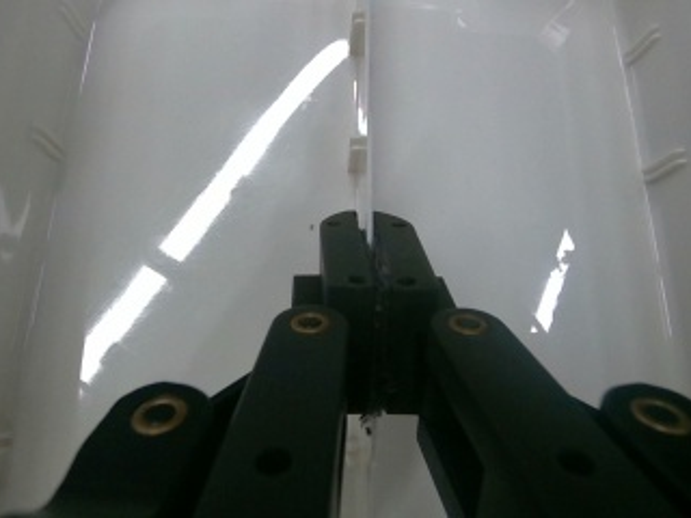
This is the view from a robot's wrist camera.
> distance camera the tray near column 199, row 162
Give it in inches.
Maybe 6.8 inches.
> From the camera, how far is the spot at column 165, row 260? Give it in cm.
16.3 centimeters or so.
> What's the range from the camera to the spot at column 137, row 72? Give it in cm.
Looks like 18.0 centimeters.
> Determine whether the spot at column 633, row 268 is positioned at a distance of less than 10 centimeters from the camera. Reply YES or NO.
NO
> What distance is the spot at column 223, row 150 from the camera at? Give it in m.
Maybe 0.175 meters.
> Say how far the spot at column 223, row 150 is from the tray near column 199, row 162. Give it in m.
Around 0.010 meters, point to point.
